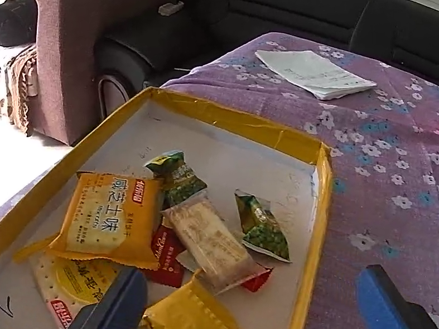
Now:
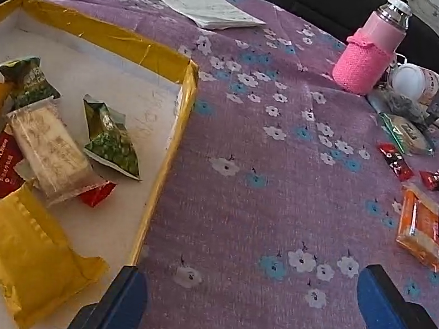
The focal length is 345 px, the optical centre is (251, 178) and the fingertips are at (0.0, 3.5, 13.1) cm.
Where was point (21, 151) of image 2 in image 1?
[183, 244]
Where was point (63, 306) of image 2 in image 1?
out of view
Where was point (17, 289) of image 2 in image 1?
out of view
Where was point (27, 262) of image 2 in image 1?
out of view
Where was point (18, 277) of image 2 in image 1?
out of view
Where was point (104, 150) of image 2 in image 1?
[259, 240]
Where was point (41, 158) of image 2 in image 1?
[205, 251]
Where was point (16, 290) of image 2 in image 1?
out of view
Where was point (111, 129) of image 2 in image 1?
[265, 221]
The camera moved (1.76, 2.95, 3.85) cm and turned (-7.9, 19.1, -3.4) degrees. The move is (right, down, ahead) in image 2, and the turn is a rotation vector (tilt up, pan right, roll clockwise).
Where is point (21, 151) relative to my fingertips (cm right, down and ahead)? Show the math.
Match in image 1: (183, 244)
Lens distortion: too large to triangulate
Estimated depth: about 19.2 cm
Right of the camera: about -15.3 cm
Down from the camera: about -1.8 cm
From the fingertips = (right, down, depth) - fingertips = (-15.3, -1.8, 19.2) - (0.0, 3.5, 13.1) = (-15.3, -5.3, 6.1) cm
Between the fingers? no
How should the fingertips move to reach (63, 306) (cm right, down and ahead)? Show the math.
Match in image 1: out of view, so can't triangulate
Estimated depth: about 16.4 cm
Right of the camera: about -10.6 cm
Down from the camera: about 7.2 cm
From the fingertips = (right, down, depth) - fingertips = (-10.6, 7.2, 16.4) - (0.0, 3.5, 13.1) = (-10.6, 3.7, 3.3) cm
Between the fingers? no
